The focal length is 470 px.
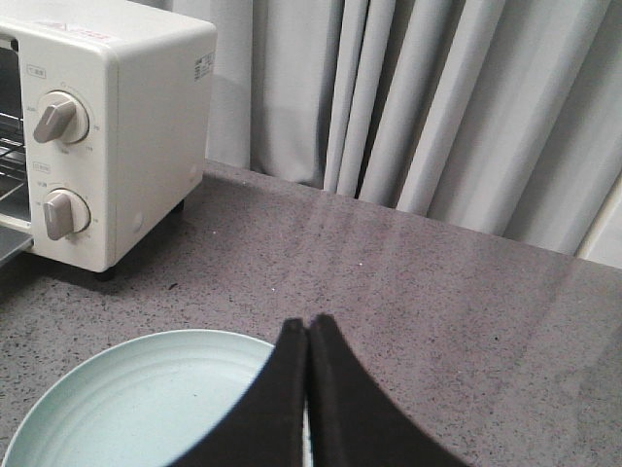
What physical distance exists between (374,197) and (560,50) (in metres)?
0.294

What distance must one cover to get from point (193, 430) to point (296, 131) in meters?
0.461

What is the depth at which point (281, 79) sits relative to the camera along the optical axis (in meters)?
0.659

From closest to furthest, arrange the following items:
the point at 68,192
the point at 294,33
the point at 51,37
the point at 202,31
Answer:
the point at 51,37 < the point at 68,192 < the point at 202,31 < the point at 294,33

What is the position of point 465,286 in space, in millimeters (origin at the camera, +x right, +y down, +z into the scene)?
(170, 72, 541)

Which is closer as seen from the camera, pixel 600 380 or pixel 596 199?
pixel 600 380

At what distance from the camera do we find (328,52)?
0.618 metres

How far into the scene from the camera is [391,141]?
652mm

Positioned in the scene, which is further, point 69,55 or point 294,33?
point 294,33

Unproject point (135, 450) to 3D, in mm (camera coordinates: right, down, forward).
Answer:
(-109, 138, 291)

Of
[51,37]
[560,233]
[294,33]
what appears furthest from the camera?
[560,233]

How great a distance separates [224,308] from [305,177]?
0.334 meters

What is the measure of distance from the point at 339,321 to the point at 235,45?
1.268ft

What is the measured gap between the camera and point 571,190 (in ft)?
2.149

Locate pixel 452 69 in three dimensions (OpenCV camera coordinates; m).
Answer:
(0.171, -0.191, 0.594)

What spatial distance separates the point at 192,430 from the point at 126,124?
0.714 feet

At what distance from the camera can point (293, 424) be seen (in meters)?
0.071

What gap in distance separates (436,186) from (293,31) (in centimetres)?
29.1

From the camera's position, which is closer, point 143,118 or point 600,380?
point 143,118

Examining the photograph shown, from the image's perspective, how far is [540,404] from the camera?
1.325ft

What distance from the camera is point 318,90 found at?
2.112 ft

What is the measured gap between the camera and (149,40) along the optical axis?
356 mm

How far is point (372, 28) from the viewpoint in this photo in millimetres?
583
